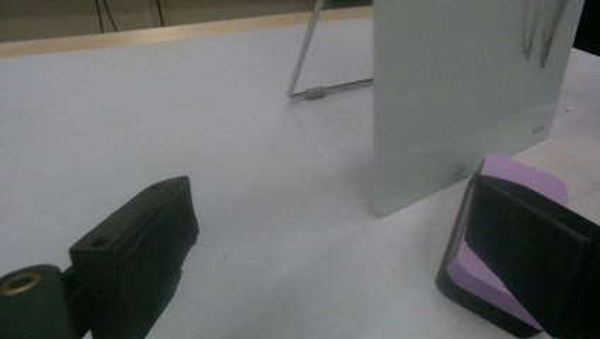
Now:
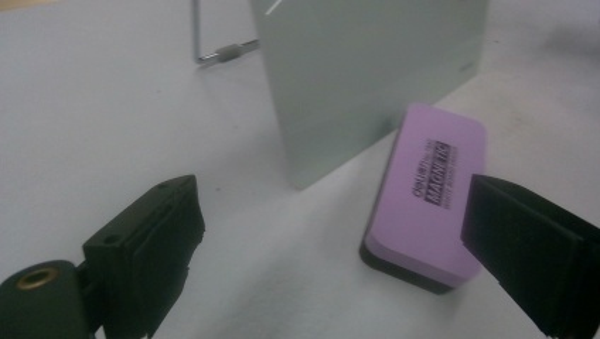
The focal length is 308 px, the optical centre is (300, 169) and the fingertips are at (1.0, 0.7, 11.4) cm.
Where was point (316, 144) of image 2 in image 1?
[400, 176]
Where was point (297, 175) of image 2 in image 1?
[380, 202]
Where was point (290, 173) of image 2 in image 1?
[374, 199]
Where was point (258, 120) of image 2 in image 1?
[343, 151]
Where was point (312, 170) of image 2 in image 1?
[392, 200]
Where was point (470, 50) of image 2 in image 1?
[543, 114]
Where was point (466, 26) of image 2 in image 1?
[542, 91]
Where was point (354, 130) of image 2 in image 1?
[433, 170]
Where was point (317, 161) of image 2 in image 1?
[398, 193]
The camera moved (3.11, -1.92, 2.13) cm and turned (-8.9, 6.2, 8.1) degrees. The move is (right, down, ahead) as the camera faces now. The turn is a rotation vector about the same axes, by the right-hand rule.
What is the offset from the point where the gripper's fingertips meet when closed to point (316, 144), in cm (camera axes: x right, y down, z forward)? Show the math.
Match in image 1: (400, 176)
Lens distortion: small
With the camera's turn undone = (400, 176) rotated by (8.9, -6.2, -8.1) degrees = (362, 117)
Parallax in x = 362 - 316 = 46 px
Pixels from centre = 362 - 300 = 62 px
Depth = (focal length · move right - pixels from centre · move ahead) / parallax = (308 · 3.11 - 62 · 2.13) / 46 = (957.88 - 132.06) / 46 = 825.82 / 46 = 18.0 cm
Right of the camera = (x - centre x) · depth / focal length = (316 - 300) · 18.0 / 308 = 0.9 cm
Down from the camera = (y - centre y) · depth / focal length = (144 - 169) · 18.0 / 308 = -1.5 cm
From the fingertips = (right, down, depth) - fingertips = (0.9, -1.5, 18.0) - (1.0, 0.7, 11.4) = (-0.1, -2.2, 6.6) cm
Would closing now pinch that exact spot? no
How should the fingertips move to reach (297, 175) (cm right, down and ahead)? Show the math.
Match in image 1: (380, 202)
Lens distortion: small
With the camera's turn undone = (380, 202) rotated by (8.9, -6.2, -8.1) degrees = (346, 145)
Parallax in x = 346 - 297 = 49 px
Pixels from centre = 346 - 300 = 46 px
Depth = (focal length · move right - pixels from centre · move ahead) / parallax = (308 · 3.11 - 46 · 2.13) / 49 = (957.88 - 97.98) / 49 = 859.9 / 49 = 17.5 cm
Right of the camera = (x - centre x) · depth / focal length = (297 - 300) · 17.5 / 308 = -0.2 cm
Down from the camera = (y - centre y) · depth / focal length = (175 - 169) · 17.5 / 308 = 0.3 cm
From the fingertips = (right, down, depth) - fingertips = (-0.2, 0.3, 17.5) - (1.0, 0.7, 11.4) = (-1.2, -0.4, 6.1) cm
Would closing now pinch that exact spot? no
